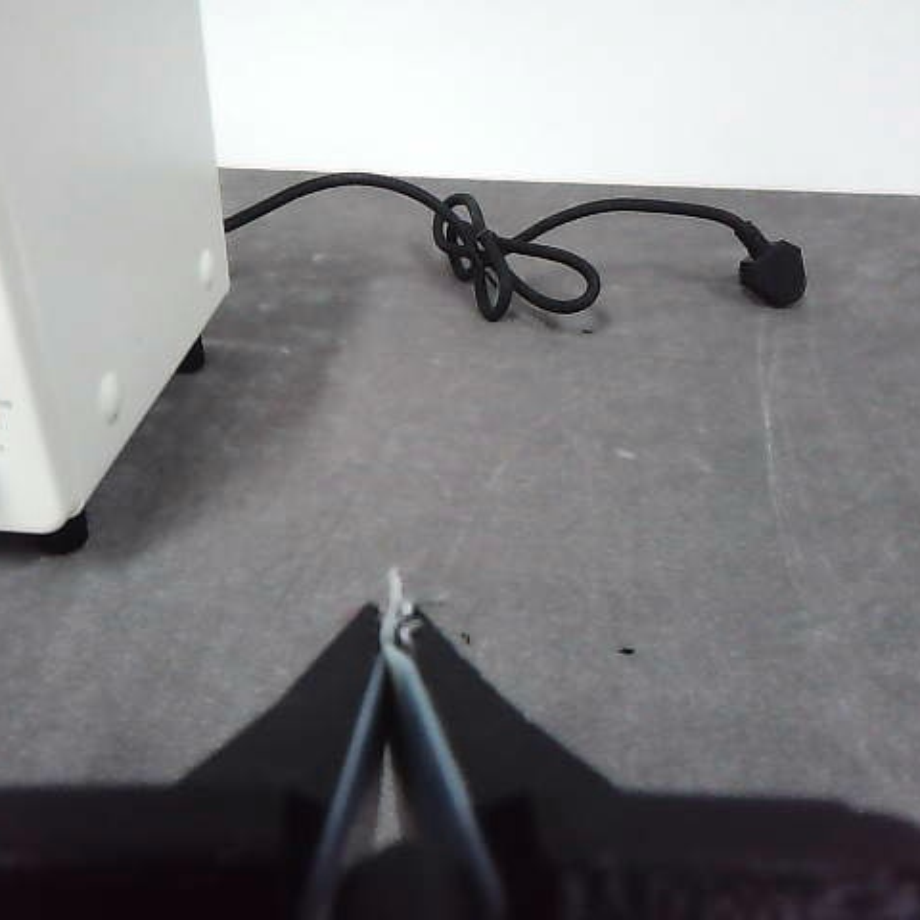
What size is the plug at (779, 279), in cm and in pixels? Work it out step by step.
Physical size ≈ 3.5 cm
Edge pixels: (761, 251), (793, 301)
Apparent size = √((793 - 761)² + (301 - 251)²) = 59 px
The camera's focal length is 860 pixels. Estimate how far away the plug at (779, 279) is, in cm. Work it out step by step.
Depth = focal length × physical size / apparent size = 860 × 3.5 / 59 = 51.0 cm
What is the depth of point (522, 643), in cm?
29.0
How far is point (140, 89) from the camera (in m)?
0.31
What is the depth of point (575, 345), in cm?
47.4
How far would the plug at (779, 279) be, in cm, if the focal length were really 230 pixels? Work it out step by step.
Depth = focal length × physical size / apparent size = 230 × 3.5 / 59 = 13.6 cm
